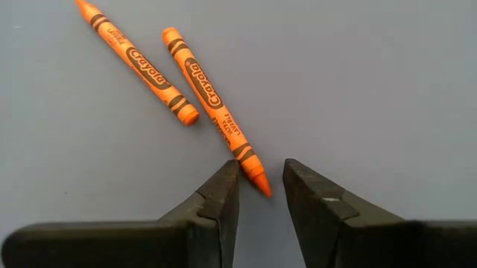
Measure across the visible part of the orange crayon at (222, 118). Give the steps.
Physical size ≈ 9.4 cm
Endpoints: (166, 29), (271, 196)
Size in pixels = √((271 − 166)² + (196 − 29)²) = 197 px
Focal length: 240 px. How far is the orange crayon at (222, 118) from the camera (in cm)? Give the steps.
Depth = focal length × physical size / size in pixels = 240 × 9.4 / 197 = 11.5 cm
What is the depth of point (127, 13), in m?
0.126
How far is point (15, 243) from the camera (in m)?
0.036
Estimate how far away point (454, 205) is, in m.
0.108
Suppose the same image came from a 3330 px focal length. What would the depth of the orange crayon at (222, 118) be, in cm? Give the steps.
Depth = focal length × physical size / size in pixels = 3330 × 9.4 / 197 = 158.9 cm
